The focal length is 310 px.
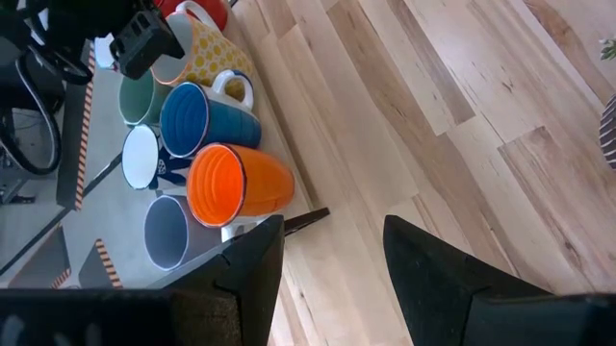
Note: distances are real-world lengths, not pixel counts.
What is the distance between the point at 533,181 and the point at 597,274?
0.301 ft

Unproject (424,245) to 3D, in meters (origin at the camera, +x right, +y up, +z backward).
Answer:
(0.030, -0.018, -0.081)

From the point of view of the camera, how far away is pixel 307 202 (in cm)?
38.0

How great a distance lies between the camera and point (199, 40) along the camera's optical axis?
0.352m

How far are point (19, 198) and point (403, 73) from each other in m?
3.323

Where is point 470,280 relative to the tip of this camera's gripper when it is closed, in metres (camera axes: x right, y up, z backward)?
(0.023, -0.002, 0.046)

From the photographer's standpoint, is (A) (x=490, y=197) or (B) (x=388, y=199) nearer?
(A) (x=490, y=197)

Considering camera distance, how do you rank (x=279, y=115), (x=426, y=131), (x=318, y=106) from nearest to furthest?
1. (x=426, y=131)
2. (x=318, y=106)
3. (x=279, y=115)

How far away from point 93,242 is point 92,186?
1.243 ft

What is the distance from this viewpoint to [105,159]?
2.037 m

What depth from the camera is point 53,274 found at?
2.394 m

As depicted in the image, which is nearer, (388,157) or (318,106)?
(388,157)

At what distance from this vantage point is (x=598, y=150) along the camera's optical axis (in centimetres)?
27.0

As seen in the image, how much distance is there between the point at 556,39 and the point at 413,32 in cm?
13.9

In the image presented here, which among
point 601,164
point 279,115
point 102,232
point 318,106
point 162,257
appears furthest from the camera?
point 102,232

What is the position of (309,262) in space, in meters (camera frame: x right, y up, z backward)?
(-0.001, -0.117, -0.421)

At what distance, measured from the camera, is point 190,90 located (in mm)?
354

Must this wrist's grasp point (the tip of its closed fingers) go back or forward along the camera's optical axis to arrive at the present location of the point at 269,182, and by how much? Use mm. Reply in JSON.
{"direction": "forward", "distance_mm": 226}

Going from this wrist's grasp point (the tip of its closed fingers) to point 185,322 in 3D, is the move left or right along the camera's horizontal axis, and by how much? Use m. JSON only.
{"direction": "left", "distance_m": 0.025}

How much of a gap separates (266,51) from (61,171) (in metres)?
2.649

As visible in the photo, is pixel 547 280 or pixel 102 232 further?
pixel 102 232

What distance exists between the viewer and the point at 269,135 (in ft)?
1.350

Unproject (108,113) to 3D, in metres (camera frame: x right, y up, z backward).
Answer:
(-1.324, 0.409, -2.029)

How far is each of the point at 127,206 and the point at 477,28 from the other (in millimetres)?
2046

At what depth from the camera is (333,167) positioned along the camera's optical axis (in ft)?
1.344

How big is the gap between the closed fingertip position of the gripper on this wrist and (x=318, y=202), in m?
0.309

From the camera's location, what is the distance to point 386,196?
14.54 inches
